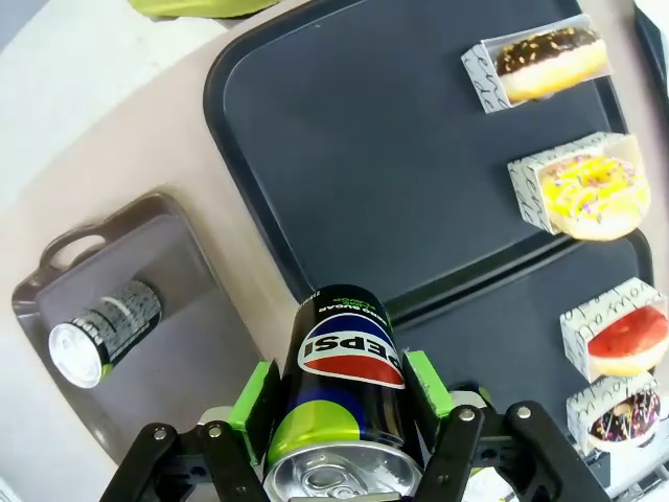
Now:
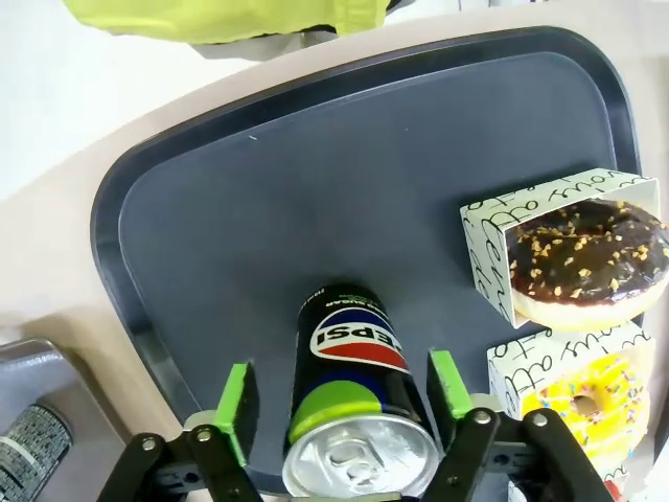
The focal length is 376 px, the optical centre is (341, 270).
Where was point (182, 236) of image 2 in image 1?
[272, 95]
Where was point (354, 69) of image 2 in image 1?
out of view
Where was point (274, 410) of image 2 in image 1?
[348, 232]
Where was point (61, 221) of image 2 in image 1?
[171, 105]
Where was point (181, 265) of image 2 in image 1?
[272, 116]
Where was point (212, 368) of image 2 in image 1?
[297, 198]
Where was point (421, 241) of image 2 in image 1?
[440, 80]
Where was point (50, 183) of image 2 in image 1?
[162, 80]
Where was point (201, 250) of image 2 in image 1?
[286, 103]
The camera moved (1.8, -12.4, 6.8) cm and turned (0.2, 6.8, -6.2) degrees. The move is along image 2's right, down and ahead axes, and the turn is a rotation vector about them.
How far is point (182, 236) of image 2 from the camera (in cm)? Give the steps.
In image 1: (272, 95)
Lens distortion: too large to triangulate
Depth: about 19.7 cm
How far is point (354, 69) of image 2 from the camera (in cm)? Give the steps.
In image 1: out of view, so can't triangulate
Depth: about 16.5 cm
